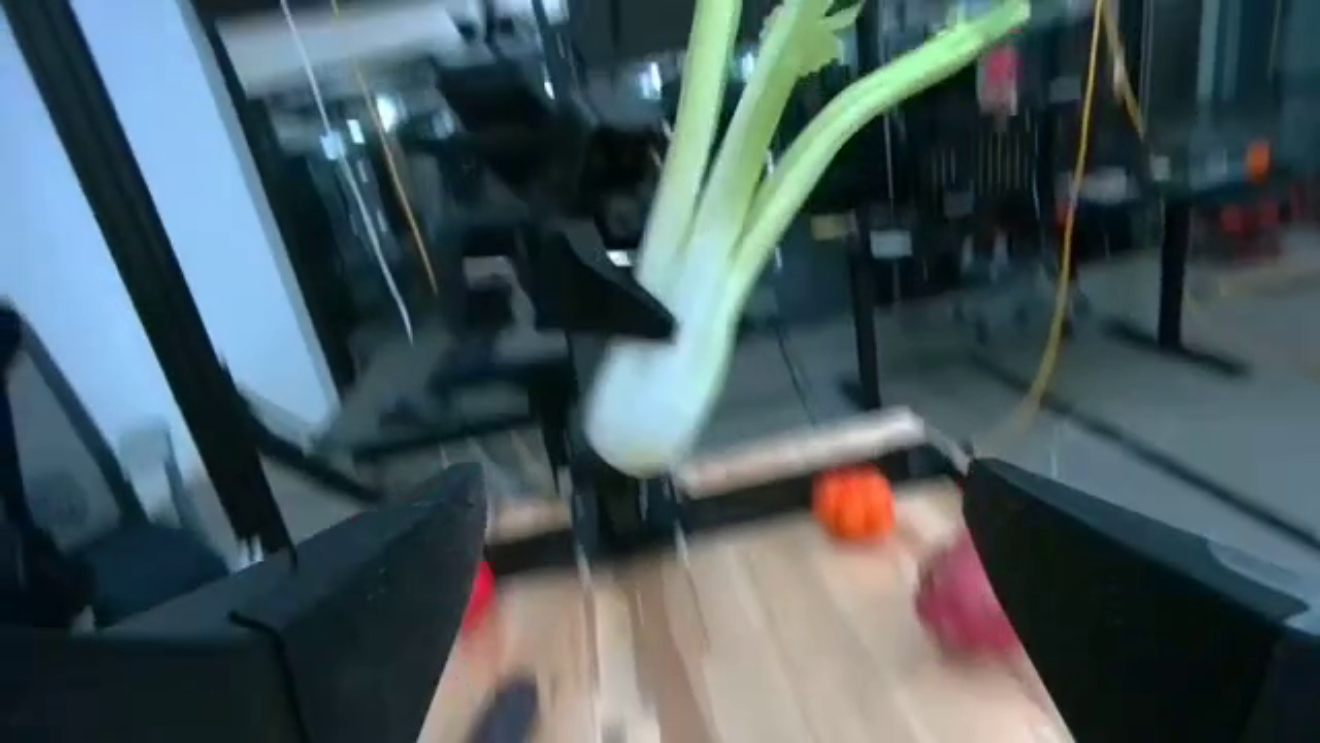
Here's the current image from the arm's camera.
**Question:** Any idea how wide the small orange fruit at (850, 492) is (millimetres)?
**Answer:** 78 mm

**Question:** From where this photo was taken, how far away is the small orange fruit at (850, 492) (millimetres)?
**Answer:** 672 mm

